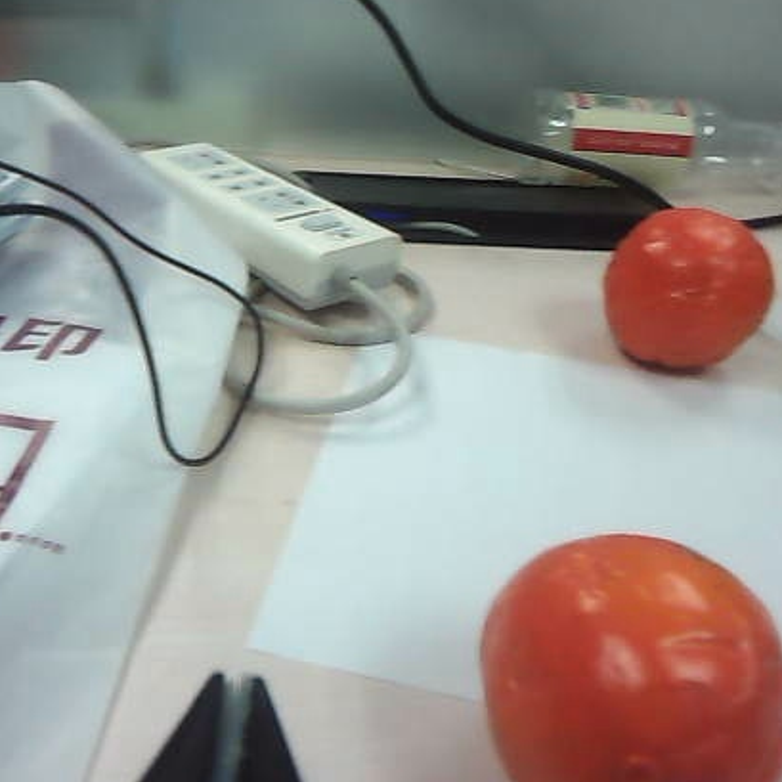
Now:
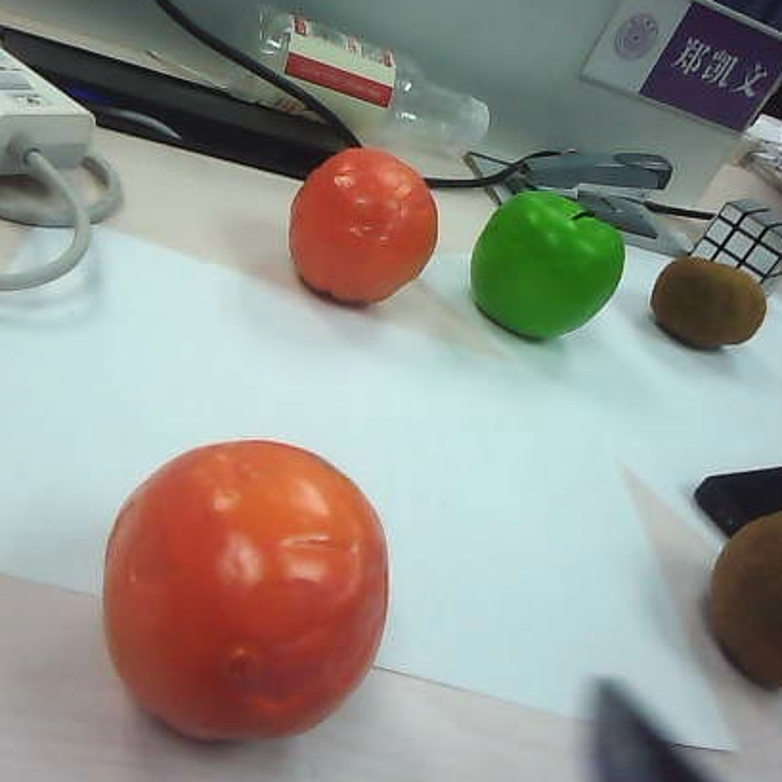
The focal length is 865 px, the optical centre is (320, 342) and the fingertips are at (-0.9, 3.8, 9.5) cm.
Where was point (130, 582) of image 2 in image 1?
[510, 689]
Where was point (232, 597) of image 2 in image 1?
[617, 703]
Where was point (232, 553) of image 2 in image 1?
[609, 657]
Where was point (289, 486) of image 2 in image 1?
[658, 582]
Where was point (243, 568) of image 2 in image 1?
[624, 672]
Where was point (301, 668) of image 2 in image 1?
[705, 776]
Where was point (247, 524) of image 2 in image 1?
[620, 626]
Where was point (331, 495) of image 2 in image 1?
[707, 588]
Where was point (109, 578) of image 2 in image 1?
[488, 685]
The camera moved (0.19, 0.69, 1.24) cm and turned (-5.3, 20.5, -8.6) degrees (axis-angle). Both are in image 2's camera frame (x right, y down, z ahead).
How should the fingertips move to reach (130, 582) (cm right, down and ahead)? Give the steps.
In image 1: (510, 689)
Lens distortion: small, but there's too little parallax to triangulate reliably
Depth by eye ≈ 20.7 cm
Right of the camera = (x − centre x) × depth / focal length = (130 − 320) × 20.7 / 865 = -4.5 cm
Down from the camera = (y − centre y) × depth / focal length = (582 − 342) × 20.7 / 865 = 5.7 cm
From the fingertips = (right, down, depth) − fingertips = (-4.5, 5.7, 20.7) − (-0.9, 3.8, 9.5) = (-3.6, 1.9, 11.2) cm
Would closing now pinch that exact spot? no
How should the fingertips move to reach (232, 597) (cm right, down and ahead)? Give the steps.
In image 1: (617, 703)
Lens distortion: small, but there's too little parallax to triangulate reliably
Depth by eye ≈ 19.6 cm
Right of the camera = (x − centre x) × depth / focal length = (232 − 320) × 19.6 / 865 = -2.0 cm
Down from the camera = (y − centre y) × depth / focal length = (597 − 342) × 19.6 / 865 = 5.8 cm
From the fingertips = (right, down, depth) − fingertips = (-2.0, 5.8, 19.6) − (-0.9, 3.8, 9.5) = (-1.1, 2.0, 10.1) cm
Would closing now pinch that exact spot? no
